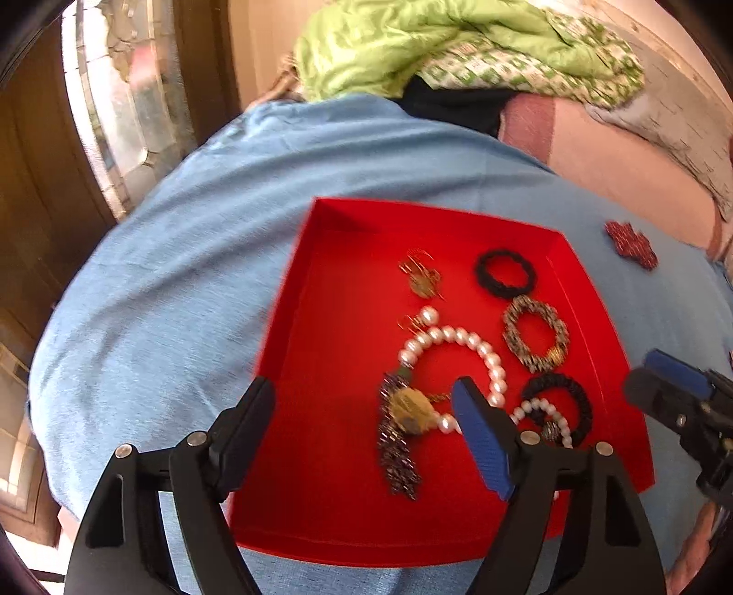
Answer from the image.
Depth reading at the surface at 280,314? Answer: 15 centimeters.
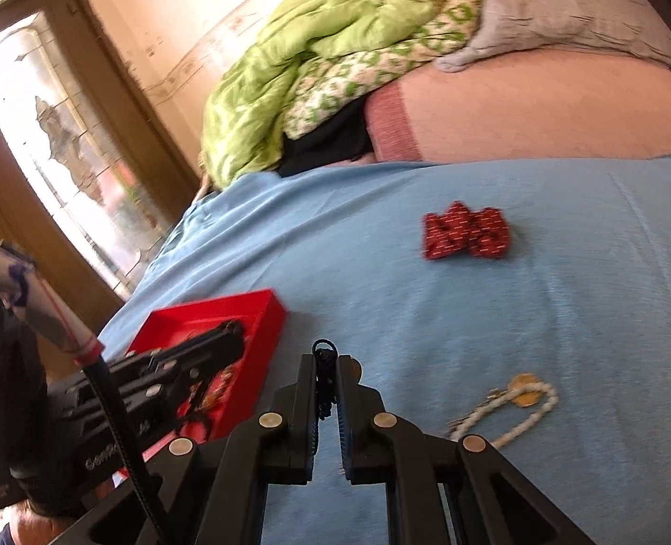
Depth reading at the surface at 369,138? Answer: 58 centimeters.
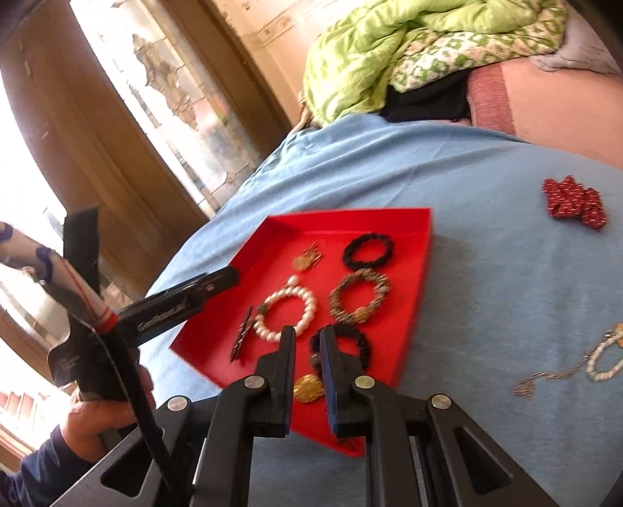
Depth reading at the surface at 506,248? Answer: 20 centimeters.
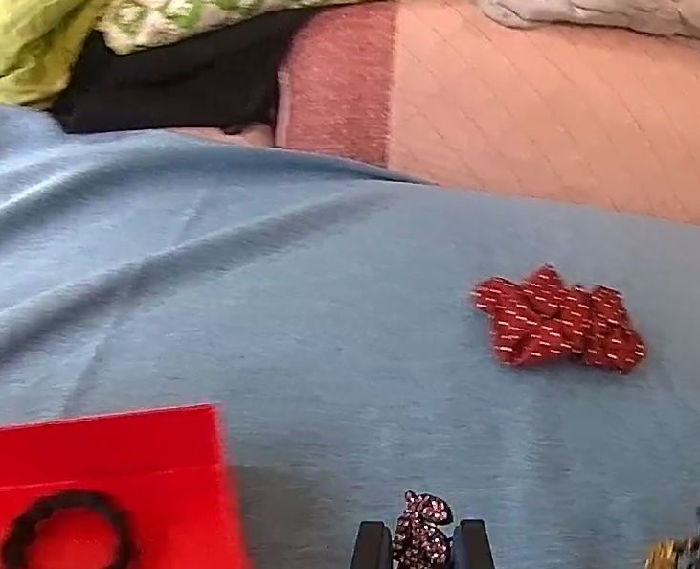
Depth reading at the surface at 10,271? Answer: 35 centimeters.
